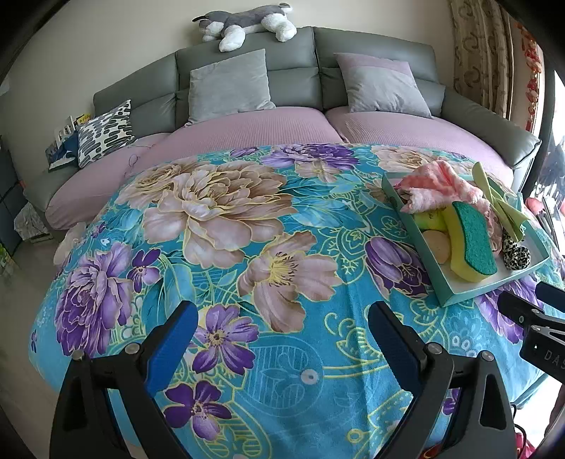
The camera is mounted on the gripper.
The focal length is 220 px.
please estimate depth for the surface at (210, 96)
Give it in m.
0.776 metres
What is the distance between the camera and the surface at (338, 150) (m)?
0.450 metres
Report the depth difference of the surface at (248, 348) with respect to the surface at (419, 346). Give it in m.
0.117 metres
Work out whether the surface at (160, 279) or the surface at (348, 404) is the more distant one.
the surface at (160, 279)
Check whether the distance from the camera to the surface at (323, 411) exceeds 0.055 metres.
yes
How long would a straight line from the surface at (419, 346) to the surface at (248, 348) be (m)?
0.156 metres
